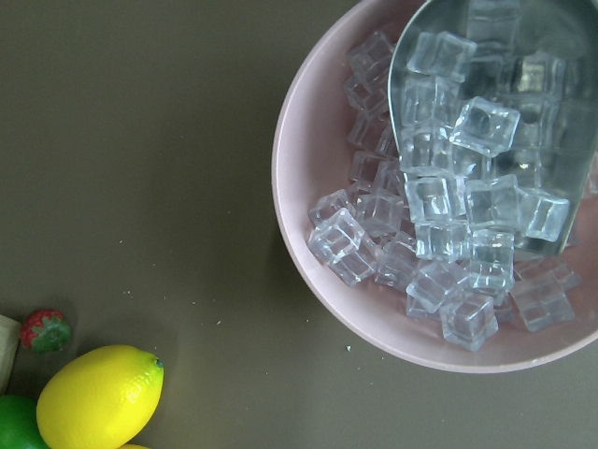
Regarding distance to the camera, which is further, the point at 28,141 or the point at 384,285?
the point at 28,141

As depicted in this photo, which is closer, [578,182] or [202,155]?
[578,182]

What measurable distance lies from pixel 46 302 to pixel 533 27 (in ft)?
1.247

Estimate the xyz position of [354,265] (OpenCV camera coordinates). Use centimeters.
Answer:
(3.2, 2.5, 25.5)

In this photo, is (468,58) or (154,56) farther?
(154,56)

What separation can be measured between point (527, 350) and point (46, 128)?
1.201 feet

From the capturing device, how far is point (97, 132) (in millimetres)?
336

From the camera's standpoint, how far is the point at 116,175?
0.336 meters

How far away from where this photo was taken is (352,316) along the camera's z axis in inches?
9.02

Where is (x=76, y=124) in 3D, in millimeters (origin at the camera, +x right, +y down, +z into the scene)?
(-175, -77, 337)

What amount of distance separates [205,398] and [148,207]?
154 mm

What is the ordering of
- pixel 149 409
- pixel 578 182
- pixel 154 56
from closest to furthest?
1. pixel 578 182
2. pixel 149 409
3. pixel 154 56

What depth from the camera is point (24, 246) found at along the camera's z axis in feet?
1.134

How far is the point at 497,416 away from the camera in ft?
1.020

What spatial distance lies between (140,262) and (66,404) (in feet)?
0.353

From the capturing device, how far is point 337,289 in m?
0.247

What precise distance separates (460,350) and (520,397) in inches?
4.66

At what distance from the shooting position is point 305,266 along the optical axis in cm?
22.7

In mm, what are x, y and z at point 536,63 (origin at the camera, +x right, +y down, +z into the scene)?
(117, -79, 214)

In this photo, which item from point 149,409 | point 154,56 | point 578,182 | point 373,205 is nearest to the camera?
point 578,182

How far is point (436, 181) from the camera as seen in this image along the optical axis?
0.740 feet

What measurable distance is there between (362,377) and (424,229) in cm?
14.4

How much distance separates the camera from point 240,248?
1.073 ft
